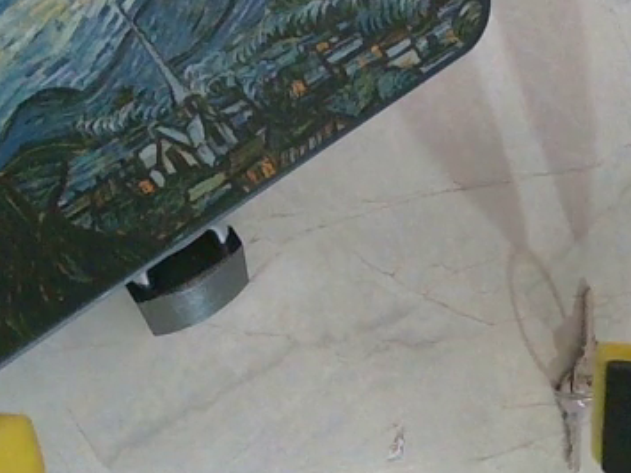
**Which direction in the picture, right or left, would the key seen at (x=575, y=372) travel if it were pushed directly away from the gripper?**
right

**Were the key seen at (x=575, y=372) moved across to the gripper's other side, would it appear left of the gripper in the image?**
yes

